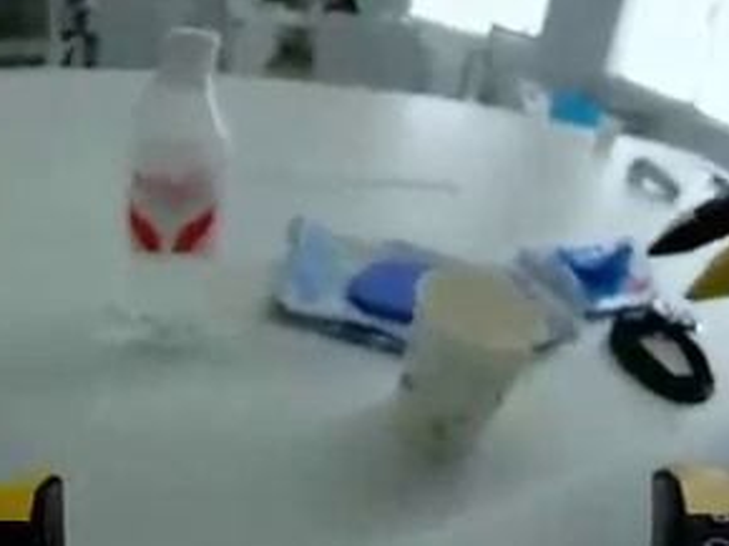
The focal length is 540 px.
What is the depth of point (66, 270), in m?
0.34
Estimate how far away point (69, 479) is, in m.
0.20
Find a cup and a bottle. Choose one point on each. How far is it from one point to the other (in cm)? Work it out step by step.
Cup: at (478, 328), depth ≈ 23.6 cm
Bottle: at (177, 139), depth ≈ 24.6 cm
Gap across the image ≈ 16.8 cm
Depth gap = 24.6 - 23.6 = 1.0 cm
Total distance = √(gap across the image² + depth gap²) = √(16.8² + 1.0²) = 16.8 cm
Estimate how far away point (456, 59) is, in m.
3.76
